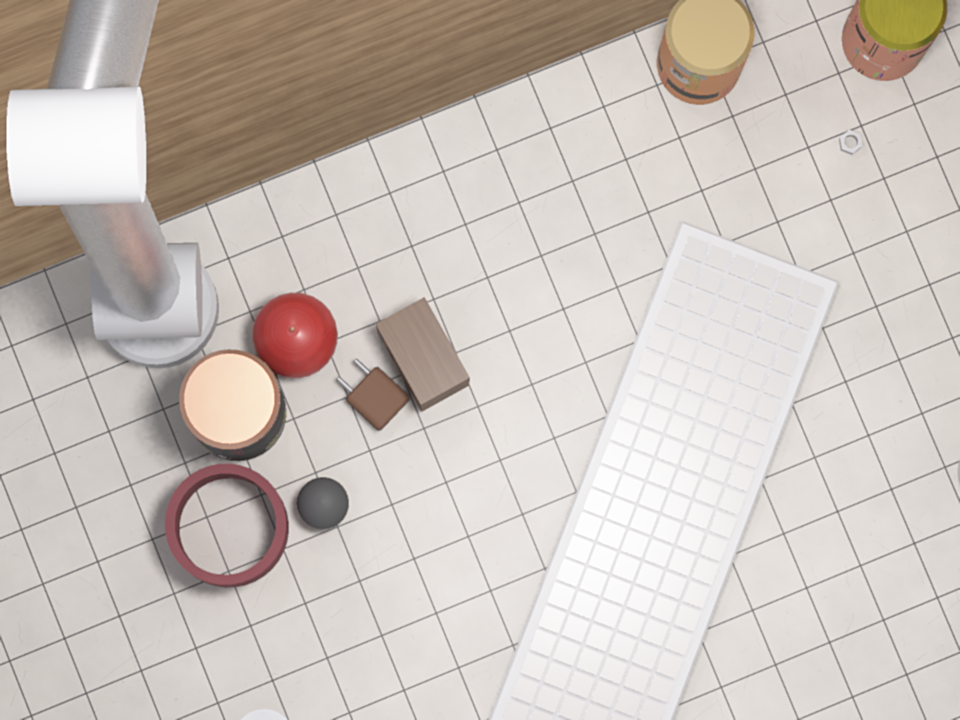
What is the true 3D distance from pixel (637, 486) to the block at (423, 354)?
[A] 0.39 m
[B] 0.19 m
B
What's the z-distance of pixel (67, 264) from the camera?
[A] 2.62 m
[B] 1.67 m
A
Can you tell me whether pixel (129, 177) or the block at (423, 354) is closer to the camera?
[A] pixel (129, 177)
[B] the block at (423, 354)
A
